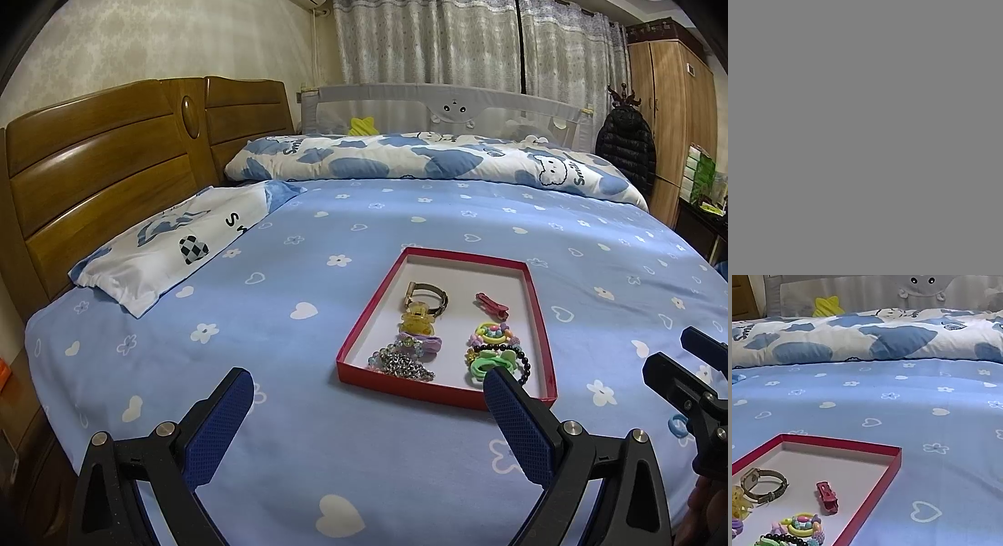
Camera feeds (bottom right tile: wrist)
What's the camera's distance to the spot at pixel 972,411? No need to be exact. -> about 24 in
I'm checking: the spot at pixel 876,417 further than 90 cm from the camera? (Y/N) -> N
